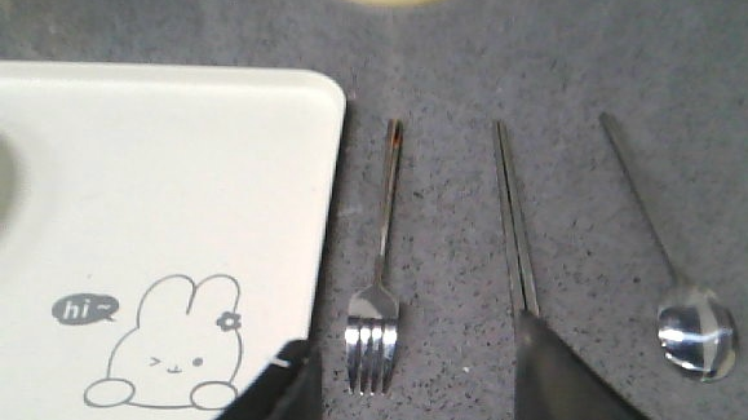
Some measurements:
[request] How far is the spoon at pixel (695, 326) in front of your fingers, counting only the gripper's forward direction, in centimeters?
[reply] ~17.2 cm
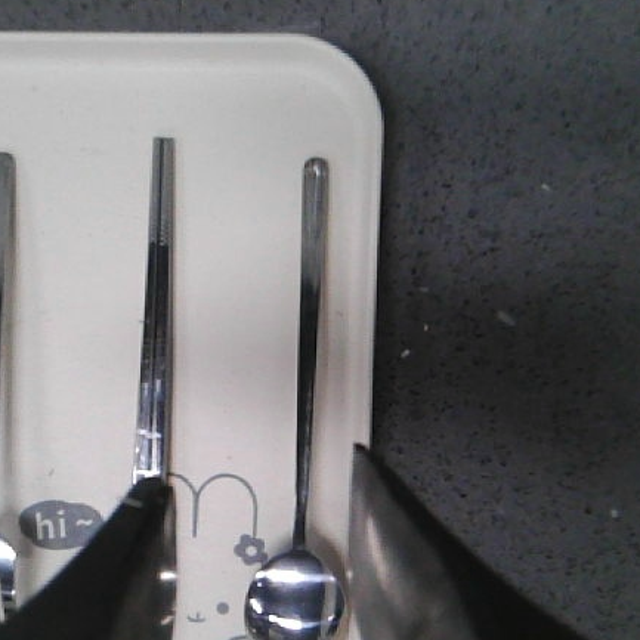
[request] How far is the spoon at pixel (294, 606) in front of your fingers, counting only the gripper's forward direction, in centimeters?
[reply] ~11.0 cm
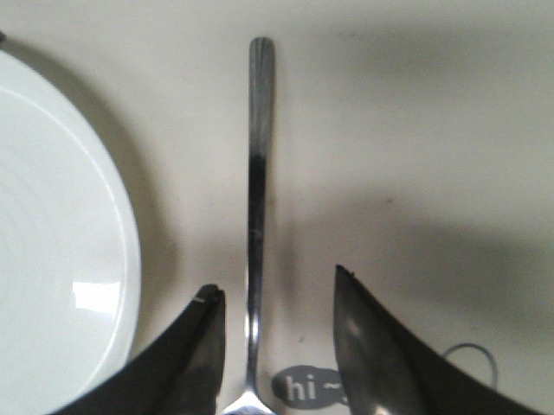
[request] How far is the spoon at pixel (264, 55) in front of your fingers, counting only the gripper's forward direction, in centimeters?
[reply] ~7.8 cm
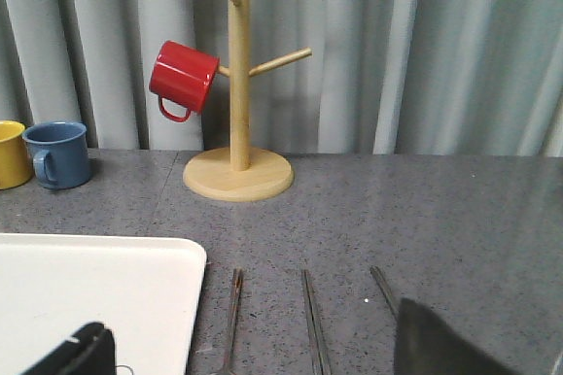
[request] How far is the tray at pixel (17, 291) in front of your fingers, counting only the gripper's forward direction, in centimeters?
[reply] ~28.7 cm
